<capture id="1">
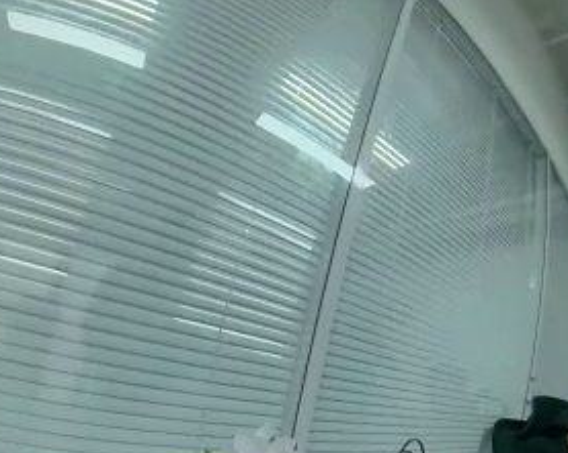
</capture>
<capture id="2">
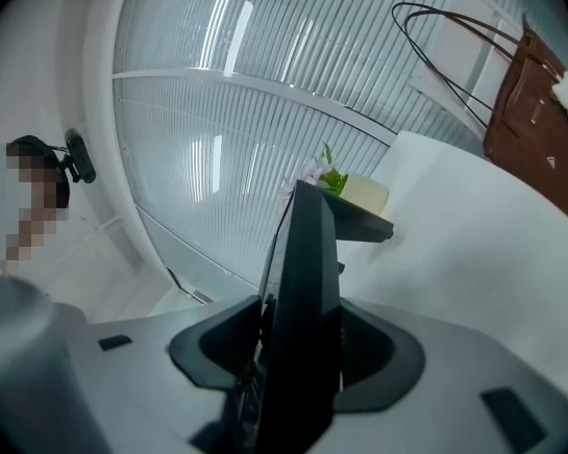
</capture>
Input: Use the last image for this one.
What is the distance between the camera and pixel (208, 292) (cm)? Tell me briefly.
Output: Looking through the camera, pixel (208, 292) is about 163.6 centimetres away.
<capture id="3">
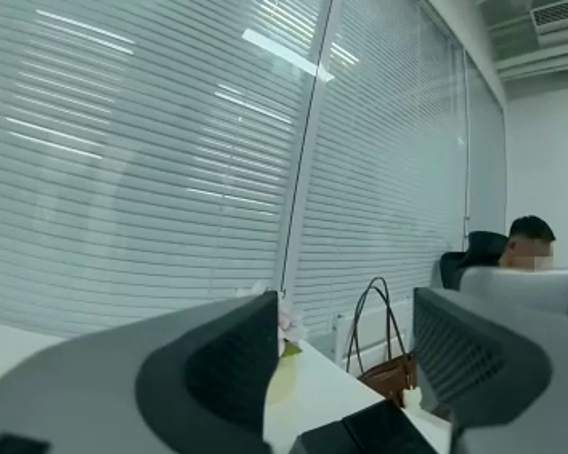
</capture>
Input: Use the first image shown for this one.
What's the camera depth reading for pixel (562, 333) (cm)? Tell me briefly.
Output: Pixel (562, 333) lies at roughly 108.8 centimetres from the camera.
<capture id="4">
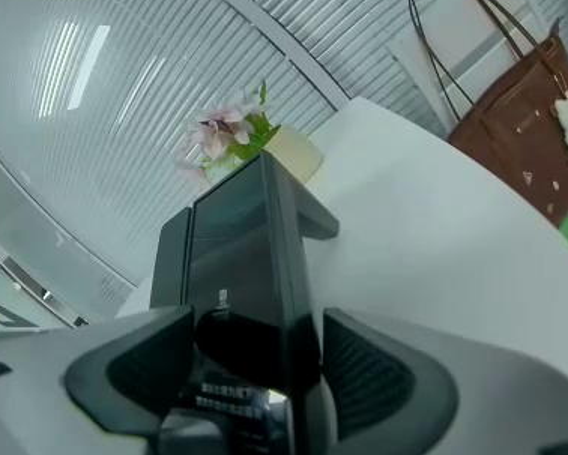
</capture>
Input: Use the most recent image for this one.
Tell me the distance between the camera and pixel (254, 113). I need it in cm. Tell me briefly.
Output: Pixel (254, 113) appears at a camera distance of 25.3 centimetres.
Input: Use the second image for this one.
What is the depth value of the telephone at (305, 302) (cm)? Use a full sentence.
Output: The z-distance from the camera to the telephone at (305, 302) is 8.8 centimetres.
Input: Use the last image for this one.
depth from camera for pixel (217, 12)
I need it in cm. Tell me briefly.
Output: The photo places pixel (217, 12) at a depth of 31.9 centimetres.
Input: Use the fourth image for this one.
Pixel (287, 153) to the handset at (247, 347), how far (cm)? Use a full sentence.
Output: The distance separating pixel (287, 153) and the handset at (247, 347) is roughly 23.9 centimetres.
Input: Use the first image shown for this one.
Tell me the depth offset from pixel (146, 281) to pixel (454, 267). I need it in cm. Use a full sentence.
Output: From the viewpoint, pixel (454, 267) is farther than pixel (146, 281) by approximately 31.4 centimetres.
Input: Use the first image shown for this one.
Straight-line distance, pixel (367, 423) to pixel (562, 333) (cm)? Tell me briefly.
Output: As the crow flies, pixel (367, 423) to pixel (562, 333) is 133.3 centimetres.
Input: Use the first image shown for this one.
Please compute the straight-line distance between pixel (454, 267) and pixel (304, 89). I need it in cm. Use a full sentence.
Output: The real-world distance between pixel (454, 267) and pixel (304, 89) is approximately 56.8 centimetres.
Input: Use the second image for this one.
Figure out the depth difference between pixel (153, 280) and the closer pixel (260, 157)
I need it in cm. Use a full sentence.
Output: From the viewpoint, pixel (153, 280) is farther than pixel (260, 157) by approximately 197.4 centimetres.
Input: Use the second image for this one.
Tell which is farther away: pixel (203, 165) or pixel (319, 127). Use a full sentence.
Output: Between pixel (203, 165) and pixel (319, 127), the greater distance from the camera belongs to pixel (203, 165).
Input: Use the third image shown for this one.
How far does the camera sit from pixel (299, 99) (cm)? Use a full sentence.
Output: Seen from the camera, pixel (299, 99) lies at a depth of 55.4 centimetres.
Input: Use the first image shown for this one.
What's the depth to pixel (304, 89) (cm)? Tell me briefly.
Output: Pixel (304, 89) is at a depth of 65.6 centimetres.
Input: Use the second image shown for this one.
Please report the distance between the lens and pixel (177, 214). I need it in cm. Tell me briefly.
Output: The z-distance from the camera to pixel (177, 214) is 90.7 centimetres.
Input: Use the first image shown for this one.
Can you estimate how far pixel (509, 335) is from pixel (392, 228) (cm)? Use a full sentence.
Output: In the real scene, pixel (392, 228) and pixel (509, 335) are separated by 64.9 centimetres, point to point.
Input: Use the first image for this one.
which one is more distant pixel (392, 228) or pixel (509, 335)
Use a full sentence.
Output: Given pixel (392, 228) and pixel (509, 335), the farther one from the lens is pixel (509, 335).
